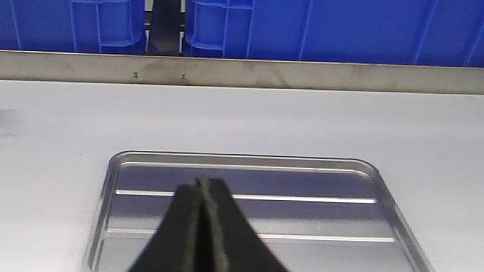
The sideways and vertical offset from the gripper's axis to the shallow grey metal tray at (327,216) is 4.0 inches right and 6.4 inches down.
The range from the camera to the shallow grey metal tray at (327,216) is 15.4 inches.
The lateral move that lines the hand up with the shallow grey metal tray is 4.0 inches right.
